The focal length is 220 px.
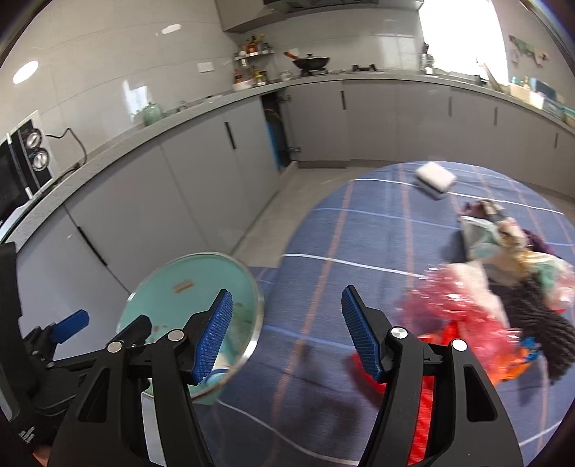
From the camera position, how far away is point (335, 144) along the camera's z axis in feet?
5.347

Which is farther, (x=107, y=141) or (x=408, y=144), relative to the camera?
(x=408, y=144)

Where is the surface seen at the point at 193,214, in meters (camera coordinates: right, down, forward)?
(-0.367, -0.088, 0.842)

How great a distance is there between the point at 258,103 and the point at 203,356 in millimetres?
1368

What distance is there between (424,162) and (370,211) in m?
0.220

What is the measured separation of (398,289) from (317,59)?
1.855 m

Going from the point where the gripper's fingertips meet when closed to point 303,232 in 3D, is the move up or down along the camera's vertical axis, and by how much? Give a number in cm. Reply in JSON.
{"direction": "up", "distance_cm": 4.1}

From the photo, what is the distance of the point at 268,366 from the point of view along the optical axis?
0.515 feet

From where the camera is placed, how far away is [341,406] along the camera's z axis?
0.119 m

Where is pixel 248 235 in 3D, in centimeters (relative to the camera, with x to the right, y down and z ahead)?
(-21.4, -0.6, 129.8)

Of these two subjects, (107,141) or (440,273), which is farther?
(107,141)

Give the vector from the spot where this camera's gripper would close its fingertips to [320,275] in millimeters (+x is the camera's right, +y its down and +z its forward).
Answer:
(36, 4, 91)

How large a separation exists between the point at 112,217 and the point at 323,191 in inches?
52.14

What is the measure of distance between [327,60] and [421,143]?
100.2cm

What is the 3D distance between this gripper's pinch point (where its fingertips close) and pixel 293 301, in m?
0.077

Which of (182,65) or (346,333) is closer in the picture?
(346,333)

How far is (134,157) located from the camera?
1.796 ft

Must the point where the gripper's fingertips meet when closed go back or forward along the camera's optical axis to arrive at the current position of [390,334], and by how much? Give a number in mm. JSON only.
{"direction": "back", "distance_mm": 58}

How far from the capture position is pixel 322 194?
1.511 meters

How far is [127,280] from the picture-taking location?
576 mm

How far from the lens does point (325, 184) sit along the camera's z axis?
160.2 centimetres

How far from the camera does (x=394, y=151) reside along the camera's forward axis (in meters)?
1.477

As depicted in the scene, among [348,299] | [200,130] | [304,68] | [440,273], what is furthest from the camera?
[304,68]

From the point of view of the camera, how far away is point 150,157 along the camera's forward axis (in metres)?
0.609

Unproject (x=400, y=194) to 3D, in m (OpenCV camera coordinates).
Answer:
(0.178, -0.064, 0.304)

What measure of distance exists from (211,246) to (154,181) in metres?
0.413

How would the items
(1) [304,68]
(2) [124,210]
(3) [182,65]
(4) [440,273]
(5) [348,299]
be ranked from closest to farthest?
(5) [348,299] → (4) [440,273] → (2) [124,210] → (3) [182,65] → (1) [304,68]
